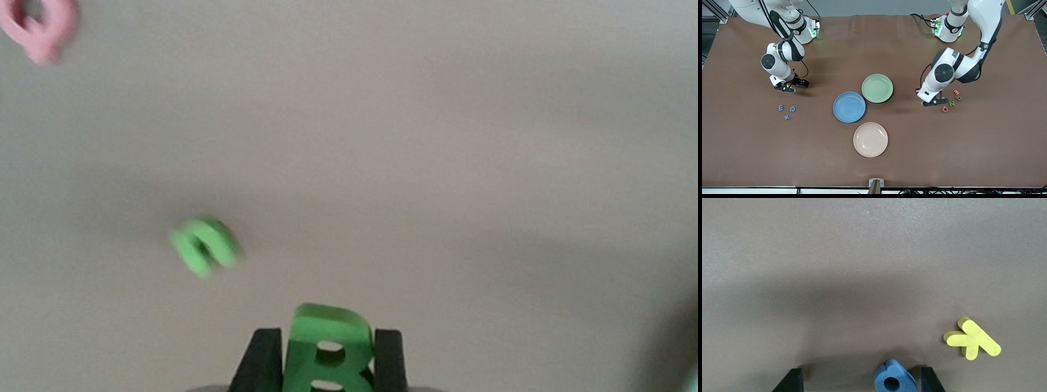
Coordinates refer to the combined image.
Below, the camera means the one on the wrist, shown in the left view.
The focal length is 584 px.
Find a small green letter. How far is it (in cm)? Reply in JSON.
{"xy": [203, 246], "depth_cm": 28.5}
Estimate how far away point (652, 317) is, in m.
0.278
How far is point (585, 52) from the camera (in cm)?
24.5
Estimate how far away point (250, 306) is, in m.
0.298
